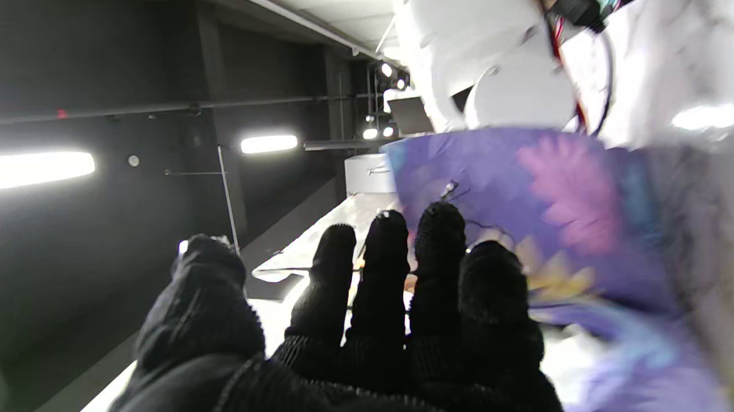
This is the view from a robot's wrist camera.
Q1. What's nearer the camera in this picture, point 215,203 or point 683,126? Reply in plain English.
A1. Point 683,126 sits closer.

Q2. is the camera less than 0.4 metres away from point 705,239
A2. yes

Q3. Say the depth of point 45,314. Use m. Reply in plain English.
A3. 2.2 metres from the camera.

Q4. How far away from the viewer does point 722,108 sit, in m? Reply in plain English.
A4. About 0.2 metres from the camera.

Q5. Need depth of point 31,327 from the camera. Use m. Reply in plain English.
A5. It's roughly 2.1 metres from the lens.

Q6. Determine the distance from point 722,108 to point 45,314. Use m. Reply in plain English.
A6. ~3.4 metres

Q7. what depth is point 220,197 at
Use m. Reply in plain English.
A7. Point 220,197 sits about 3.4 metres away.

